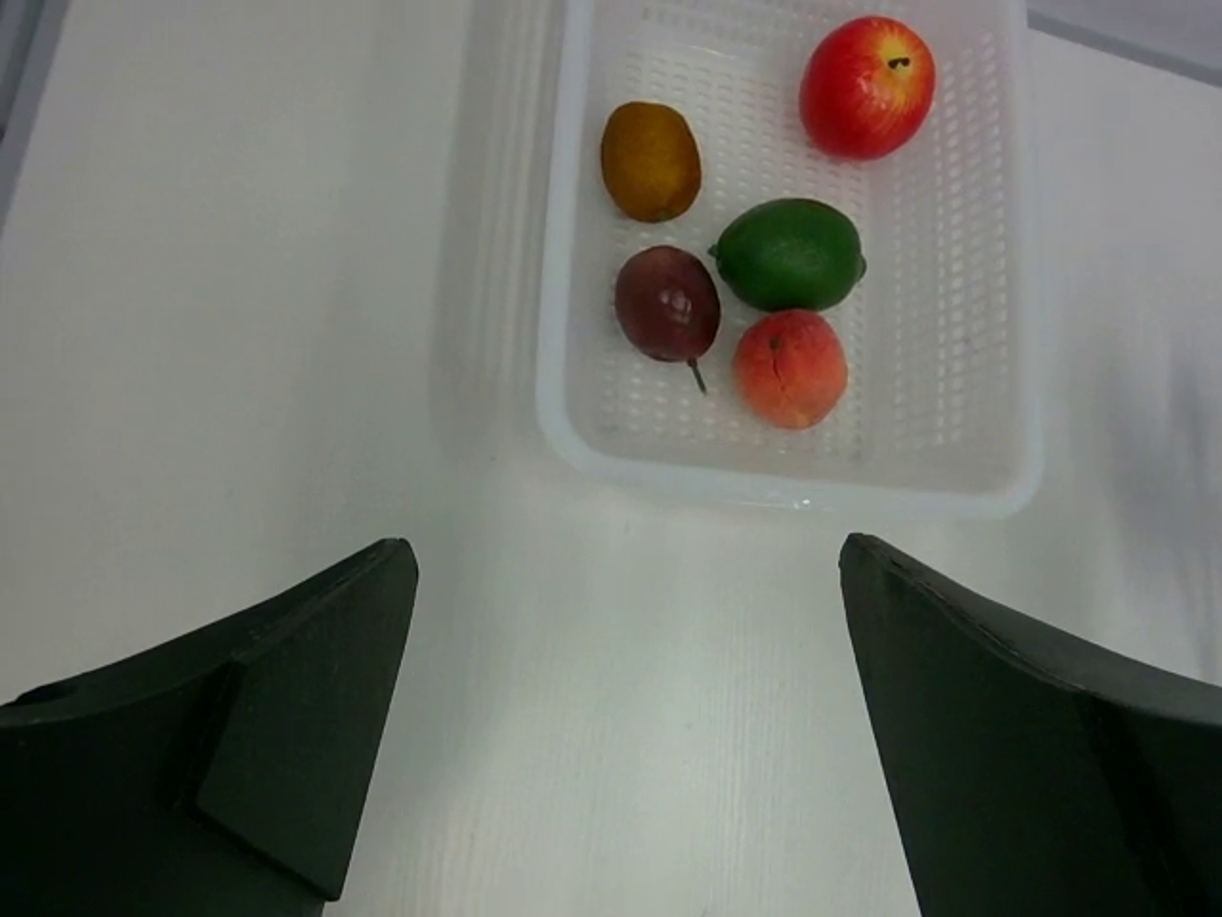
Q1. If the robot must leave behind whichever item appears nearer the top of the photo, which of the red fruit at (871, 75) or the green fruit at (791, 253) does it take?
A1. the green fruit

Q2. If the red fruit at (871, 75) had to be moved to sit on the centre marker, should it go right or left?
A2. left

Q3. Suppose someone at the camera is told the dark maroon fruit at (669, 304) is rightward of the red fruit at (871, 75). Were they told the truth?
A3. no

